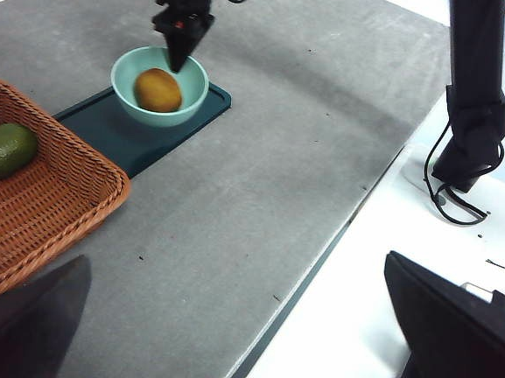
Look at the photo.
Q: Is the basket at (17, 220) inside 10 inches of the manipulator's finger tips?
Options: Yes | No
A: No
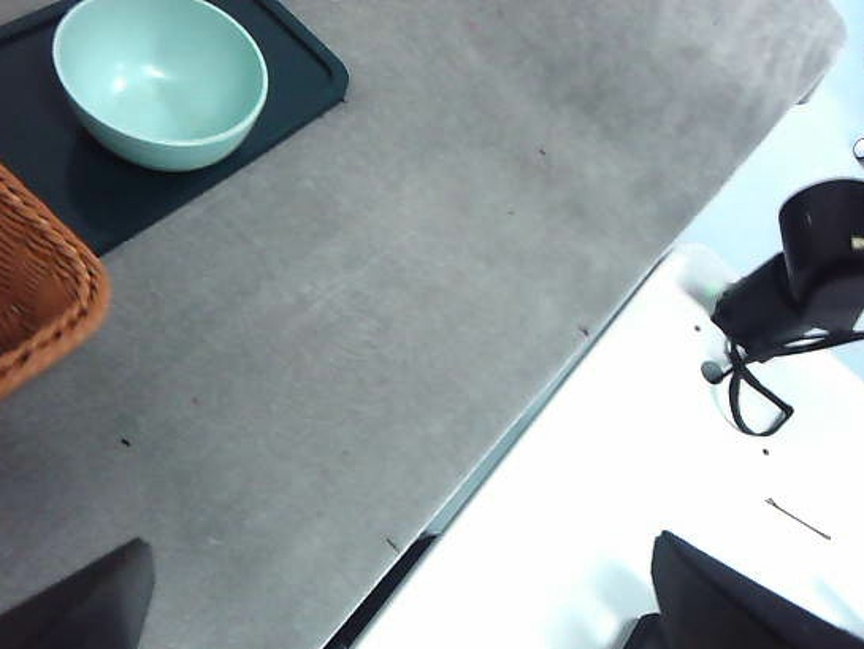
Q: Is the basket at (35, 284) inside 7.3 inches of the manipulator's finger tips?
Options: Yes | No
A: No
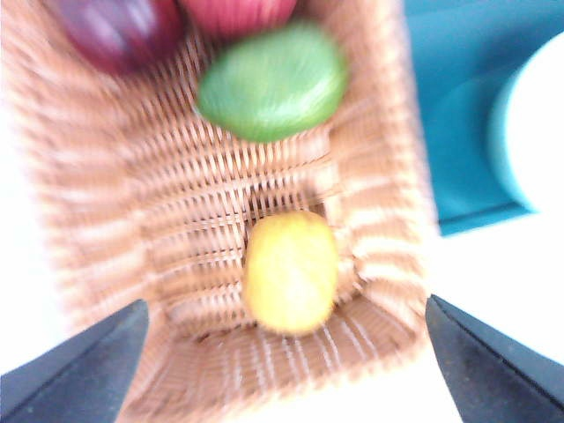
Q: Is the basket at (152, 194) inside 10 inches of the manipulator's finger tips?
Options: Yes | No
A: Yes
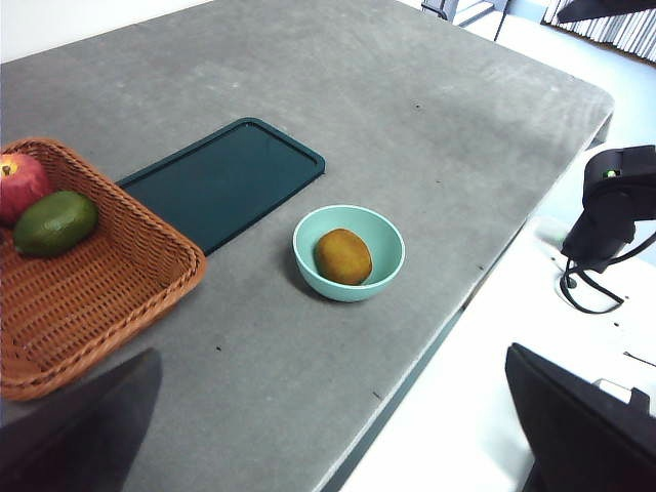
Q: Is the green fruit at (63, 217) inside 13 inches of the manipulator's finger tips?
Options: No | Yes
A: No
